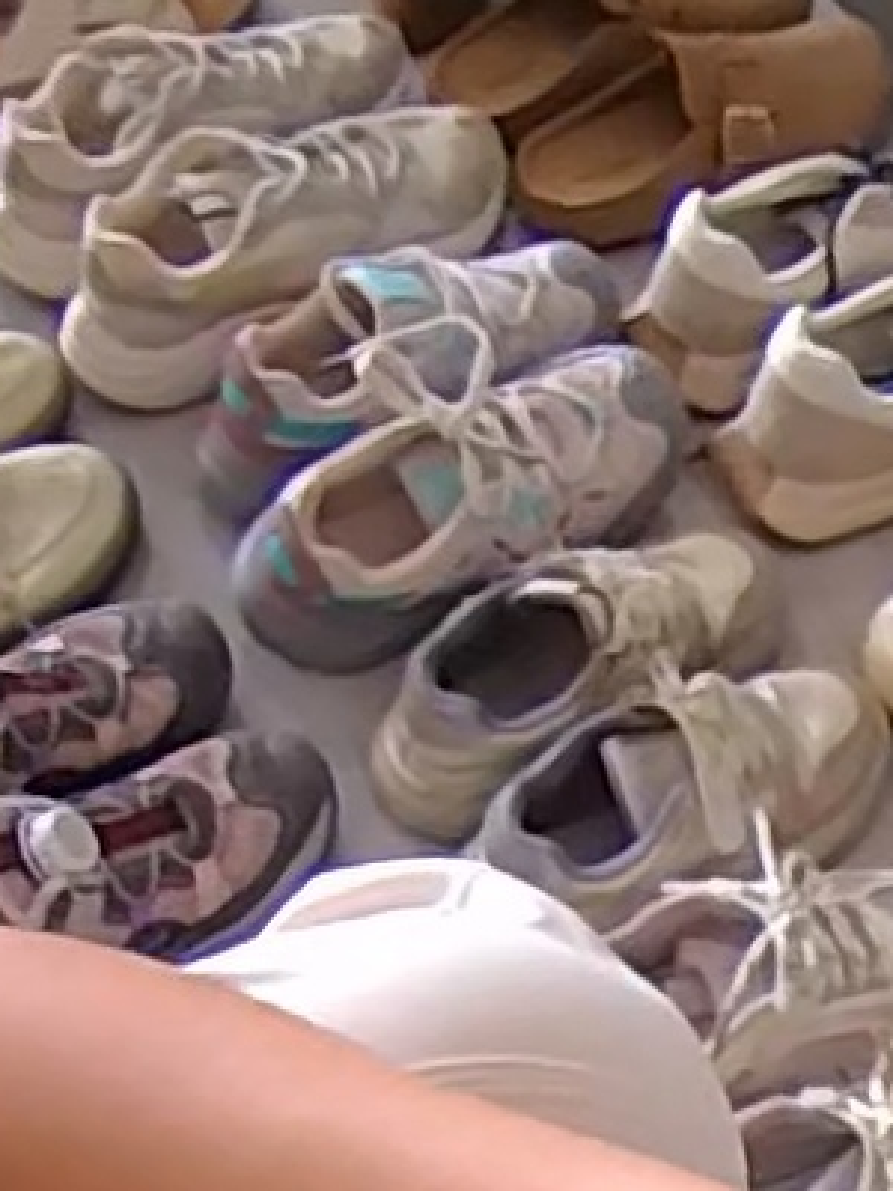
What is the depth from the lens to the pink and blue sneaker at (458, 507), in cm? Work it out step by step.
Edge pixels: (241, 615), (678, 392)
True size across the line of sight ~ 23.2 cm
Size in the image = sqrt((678 - 241)**2 + (615 - 392)**2) = 491 px
Focal length ~ 2020 px
Depth = focal length * true size / size in the image = 2020 * 23.2 / 491 = 95.4 cm
